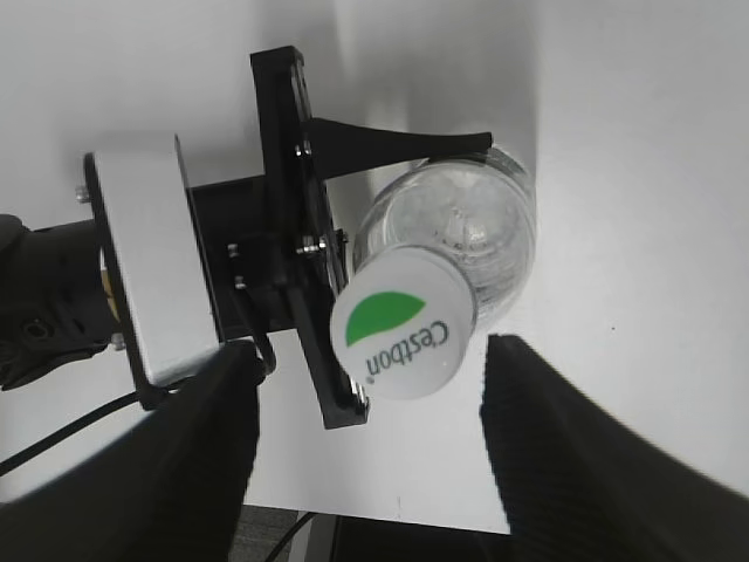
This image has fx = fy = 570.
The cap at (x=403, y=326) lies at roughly twelve centimetres from the camera.
